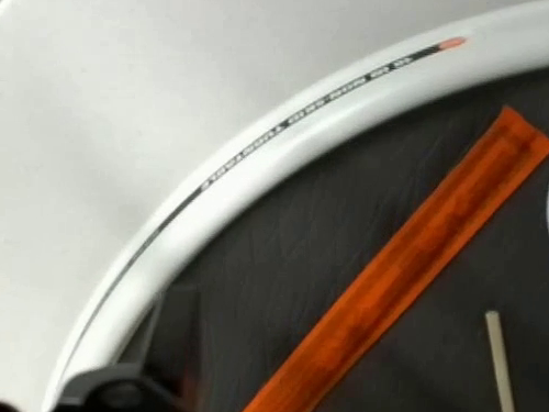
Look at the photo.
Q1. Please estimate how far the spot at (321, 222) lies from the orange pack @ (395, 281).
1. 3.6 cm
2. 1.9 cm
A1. 1

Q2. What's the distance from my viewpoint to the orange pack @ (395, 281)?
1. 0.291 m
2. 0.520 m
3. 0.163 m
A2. 1

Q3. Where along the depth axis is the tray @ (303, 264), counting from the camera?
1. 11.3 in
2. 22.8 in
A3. 1

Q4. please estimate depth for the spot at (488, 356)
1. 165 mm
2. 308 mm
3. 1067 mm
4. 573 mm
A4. 2

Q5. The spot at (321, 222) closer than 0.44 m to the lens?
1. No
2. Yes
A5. 2

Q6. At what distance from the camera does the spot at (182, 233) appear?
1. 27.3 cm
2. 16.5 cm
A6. 1

